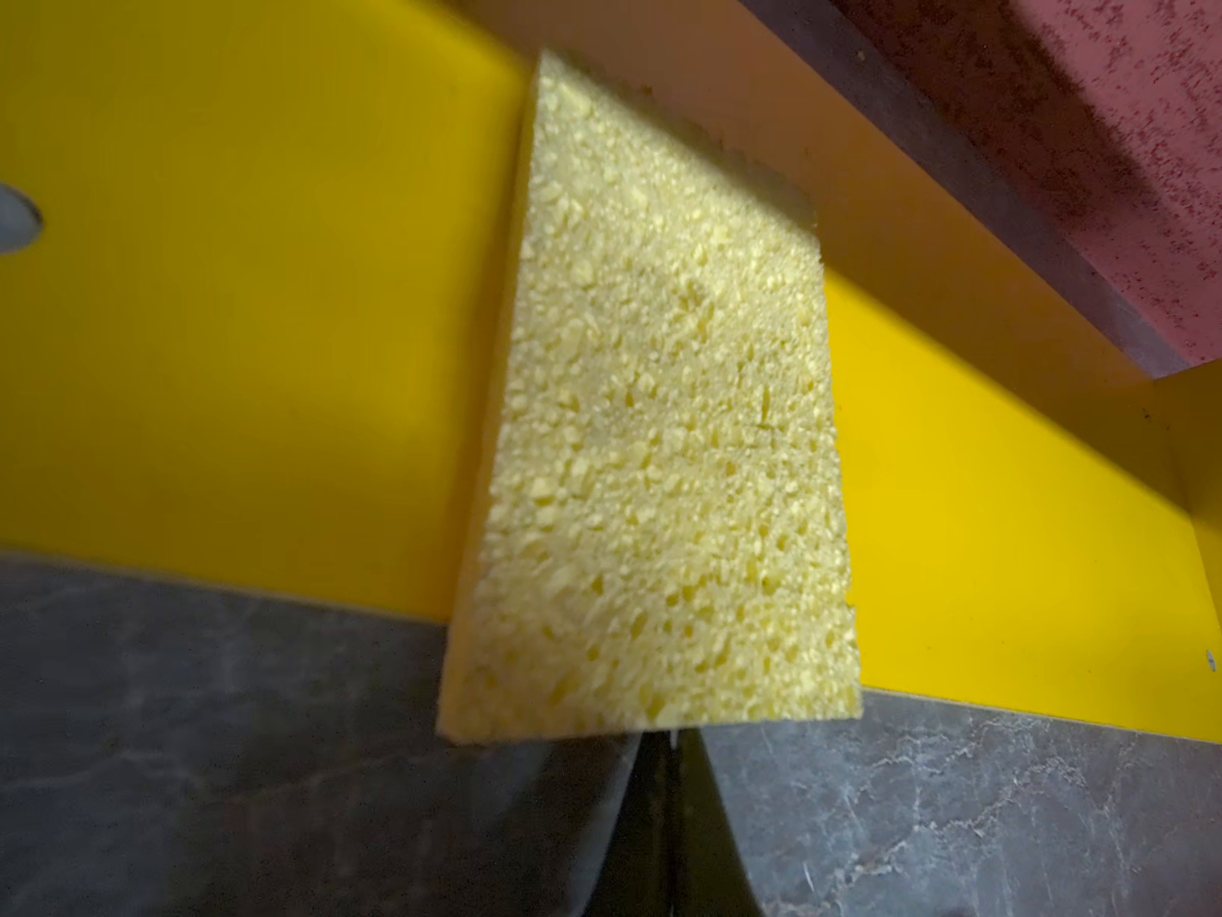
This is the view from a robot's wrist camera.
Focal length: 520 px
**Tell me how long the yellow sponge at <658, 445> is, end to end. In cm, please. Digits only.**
11.4

